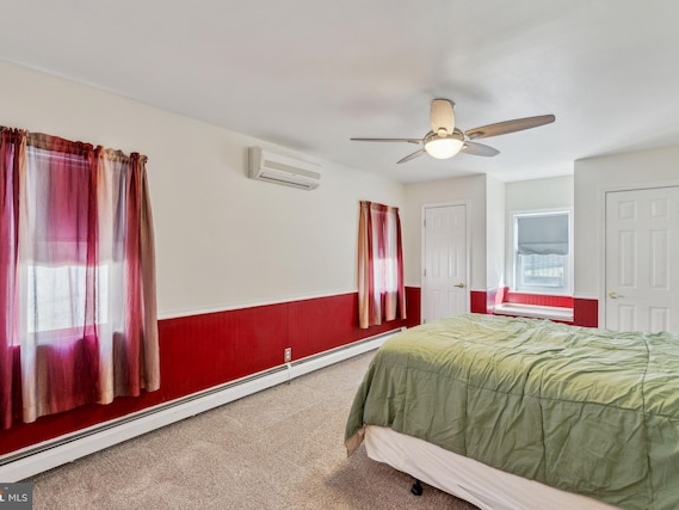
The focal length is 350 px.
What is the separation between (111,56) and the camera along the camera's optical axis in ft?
6.62

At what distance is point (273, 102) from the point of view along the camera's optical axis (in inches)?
103

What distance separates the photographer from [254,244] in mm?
3450

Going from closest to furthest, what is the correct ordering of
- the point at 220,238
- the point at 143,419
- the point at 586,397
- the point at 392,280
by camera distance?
the point at 586,397
the point at 143,419
the point at 220,238
the point at 392,280

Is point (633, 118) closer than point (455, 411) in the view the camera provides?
No

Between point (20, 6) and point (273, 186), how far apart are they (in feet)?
7.28

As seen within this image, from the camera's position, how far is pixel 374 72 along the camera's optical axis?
2.17m

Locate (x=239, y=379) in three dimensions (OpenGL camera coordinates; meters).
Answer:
(-0.95, -1.17, -3.29)

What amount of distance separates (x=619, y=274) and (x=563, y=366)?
115 inches

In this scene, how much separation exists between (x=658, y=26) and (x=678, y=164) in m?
2.63

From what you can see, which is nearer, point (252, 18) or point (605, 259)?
point (252, 18)

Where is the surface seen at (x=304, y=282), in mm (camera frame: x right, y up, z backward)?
(-401, -314, -4011)

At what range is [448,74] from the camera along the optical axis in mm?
2204

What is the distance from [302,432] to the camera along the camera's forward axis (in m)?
2.67

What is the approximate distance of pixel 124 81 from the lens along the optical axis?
232 cm

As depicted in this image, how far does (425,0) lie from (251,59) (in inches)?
39.9

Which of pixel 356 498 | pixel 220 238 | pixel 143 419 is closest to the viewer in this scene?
pixel 356 498

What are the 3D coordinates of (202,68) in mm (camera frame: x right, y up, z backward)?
(-853, 1154, -2156)

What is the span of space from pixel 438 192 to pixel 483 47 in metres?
3.43

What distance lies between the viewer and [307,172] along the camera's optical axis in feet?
12.3

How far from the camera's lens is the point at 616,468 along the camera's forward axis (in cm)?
146

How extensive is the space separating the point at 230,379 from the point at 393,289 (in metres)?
2.77

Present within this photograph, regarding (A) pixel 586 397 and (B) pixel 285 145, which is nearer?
(A) pixel 586 397
